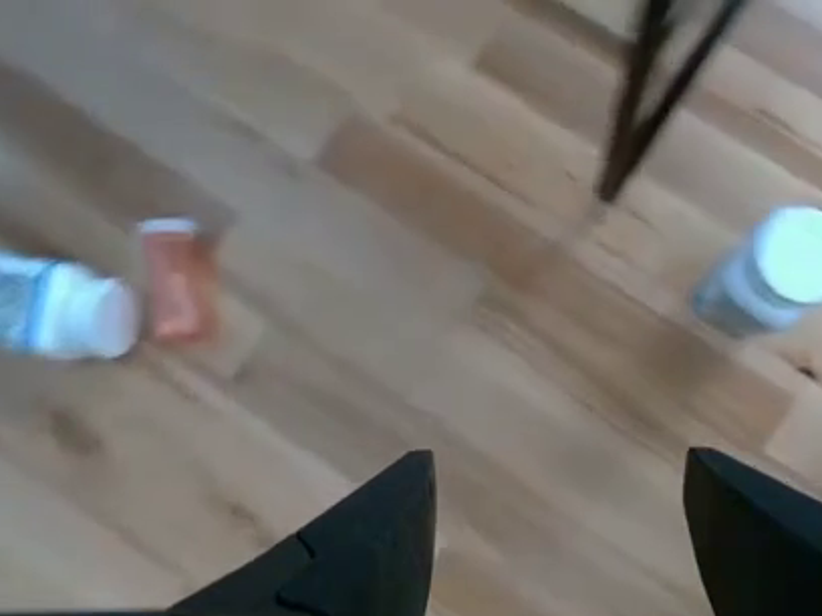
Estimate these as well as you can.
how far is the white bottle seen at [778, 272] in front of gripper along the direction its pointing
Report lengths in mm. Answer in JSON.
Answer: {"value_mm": 163}
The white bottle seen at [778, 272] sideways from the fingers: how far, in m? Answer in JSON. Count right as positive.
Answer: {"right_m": 0.097}
